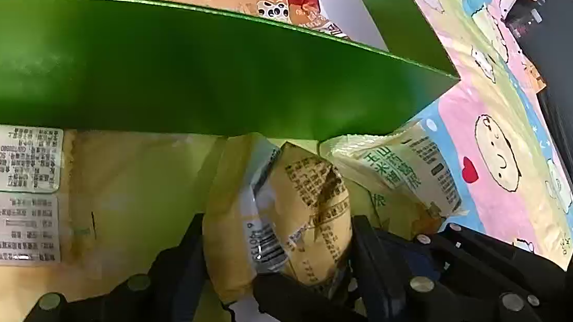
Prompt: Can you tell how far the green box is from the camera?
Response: 92 millimeters

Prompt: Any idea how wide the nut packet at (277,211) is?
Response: 50 millimeters

